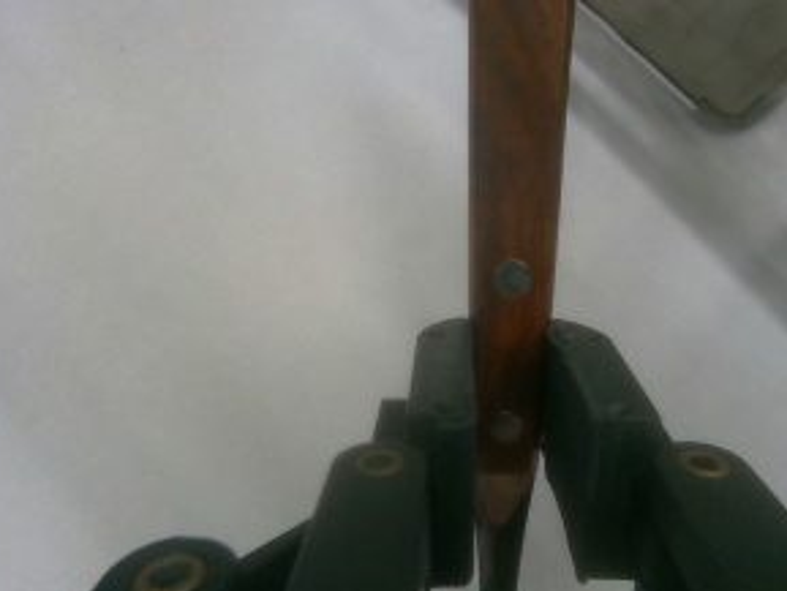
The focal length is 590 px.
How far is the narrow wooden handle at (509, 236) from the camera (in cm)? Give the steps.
Actual size ≈ 1.1 cm
Endpoints: (472, 236), (556, 236)
Apparent size = 556 − 472 = 84 px
Depth = focal length × actual size ÷ apparent size = 590 × 1.1 ÷ 84 = 7.7 cm
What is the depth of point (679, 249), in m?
0.15
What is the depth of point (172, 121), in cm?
16.4
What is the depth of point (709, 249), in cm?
15.3
